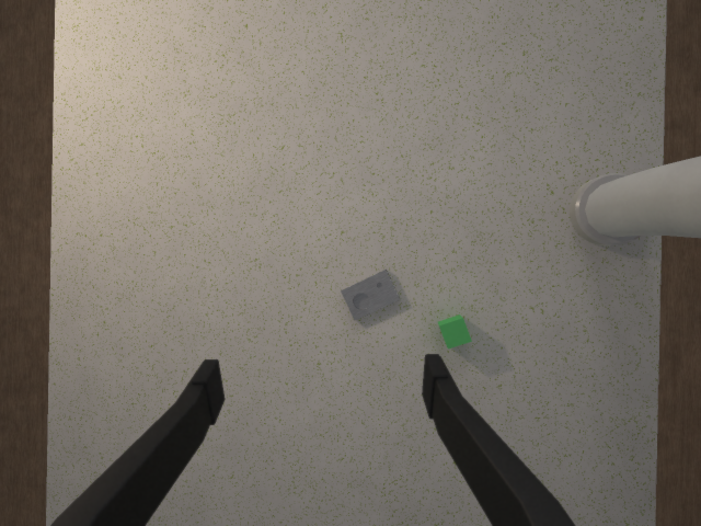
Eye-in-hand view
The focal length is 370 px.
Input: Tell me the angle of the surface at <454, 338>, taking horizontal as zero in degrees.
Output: 0
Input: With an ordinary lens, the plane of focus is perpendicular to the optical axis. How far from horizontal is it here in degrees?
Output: 9
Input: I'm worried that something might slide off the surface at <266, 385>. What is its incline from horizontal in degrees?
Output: 0
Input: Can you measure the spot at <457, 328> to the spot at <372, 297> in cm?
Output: 12
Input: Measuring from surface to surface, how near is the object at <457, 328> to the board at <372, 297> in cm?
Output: 6
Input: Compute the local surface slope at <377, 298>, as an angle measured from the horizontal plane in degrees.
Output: 0
